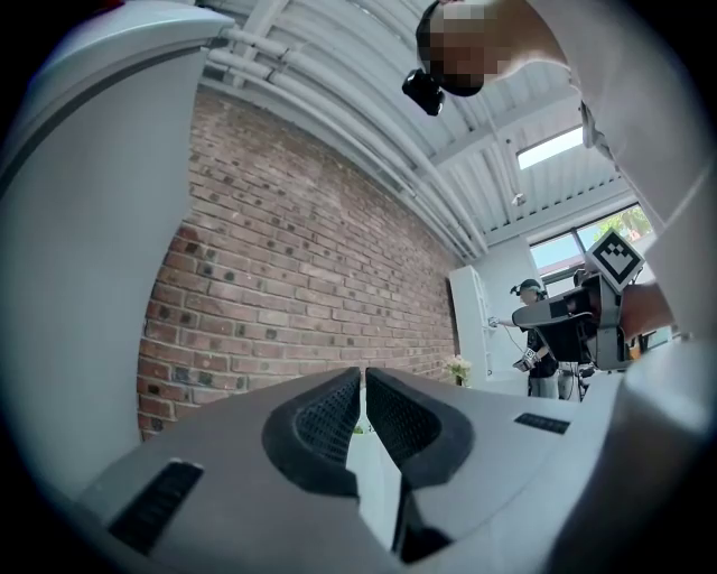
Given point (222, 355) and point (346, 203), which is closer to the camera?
point (222, 355)

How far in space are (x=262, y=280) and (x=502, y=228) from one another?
3518 millimetres

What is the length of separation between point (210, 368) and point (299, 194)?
2.835 ft

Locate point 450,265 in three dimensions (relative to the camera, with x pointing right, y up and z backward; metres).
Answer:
(1.287, 0.270, -2.198)

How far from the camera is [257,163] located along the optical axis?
2.214 feet

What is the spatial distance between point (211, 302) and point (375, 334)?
76.6 cm

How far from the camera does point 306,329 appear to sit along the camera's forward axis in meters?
0.658

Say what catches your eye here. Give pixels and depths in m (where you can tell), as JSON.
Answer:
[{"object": "tall white cabinet", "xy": [472, 320], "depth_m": 1.483}, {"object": "window", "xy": [571, 241]}]

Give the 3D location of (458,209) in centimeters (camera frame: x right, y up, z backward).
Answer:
(113.4, 86.1, -167.4)

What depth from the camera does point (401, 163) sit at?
1.231 metres

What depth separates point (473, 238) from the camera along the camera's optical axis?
228.3 cm

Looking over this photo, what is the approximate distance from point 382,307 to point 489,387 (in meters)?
1.302

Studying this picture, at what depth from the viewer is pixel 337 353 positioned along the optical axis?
0.720 m

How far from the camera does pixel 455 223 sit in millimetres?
1879

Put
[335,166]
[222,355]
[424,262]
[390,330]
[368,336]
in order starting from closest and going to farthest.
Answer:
1. [222,355]
2. [368,336]
3. [390,330]
4. [335,166]
5. [424,262]

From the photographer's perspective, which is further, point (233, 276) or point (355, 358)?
point (355, 358)

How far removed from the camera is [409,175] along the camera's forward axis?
52.79 inches

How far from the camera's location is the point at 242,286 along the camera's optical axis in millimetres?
538
